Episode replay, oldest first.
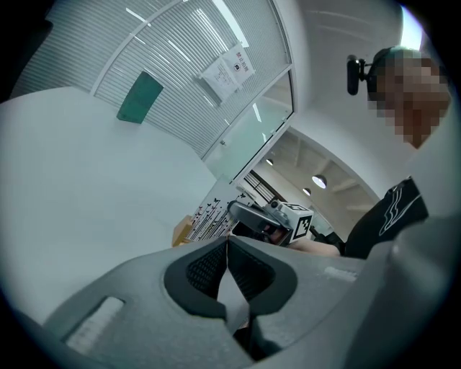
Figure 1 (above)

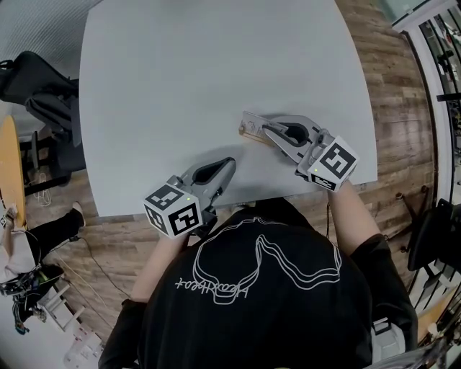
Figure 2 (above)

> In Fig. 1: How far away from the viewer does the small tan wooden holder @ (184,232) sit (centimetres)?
around 17.0 cm
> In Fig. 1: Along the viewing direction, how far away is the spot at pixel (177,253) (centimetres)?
around 6.8 cm
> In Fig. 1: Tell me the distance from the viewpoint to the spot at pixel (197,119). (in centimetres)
around 85.9 cm
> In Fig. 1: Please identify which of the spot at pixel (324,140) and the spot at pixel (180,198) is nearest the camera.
the spot at pixel (180,198)
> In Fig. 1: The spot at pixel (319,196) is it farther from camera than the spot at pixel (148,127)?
yes
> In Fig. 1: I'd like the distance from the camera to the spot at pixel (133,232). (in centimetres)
around 14.9 cm
